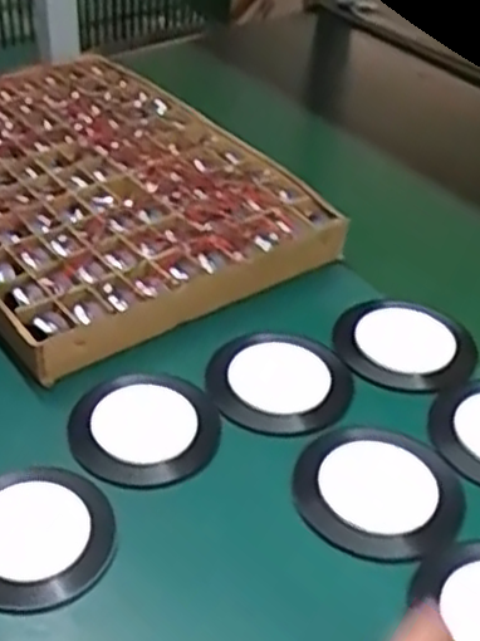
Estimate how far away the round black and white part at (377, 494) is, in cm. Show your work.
Edges: (292, 494), (464, 494)
Physical span ≈ 10.6 cm
Span in pixels = 464 - 292 = 172 px
Focal length ≈ 850 px
Depth = focal length × physical span / span in pixels = 850 × 10.6 / 172 = 52.4 cm
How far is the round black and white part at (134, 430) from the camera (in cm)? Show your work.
Edges: (67, 430), (221, 430)
Physical span ≈ 10.3 cm
Span in pixels = 221 - 67 = 154 px
Depth = focal length × physical span / span in pixels = 850 × 10.3 / 154 = 56.9 cm
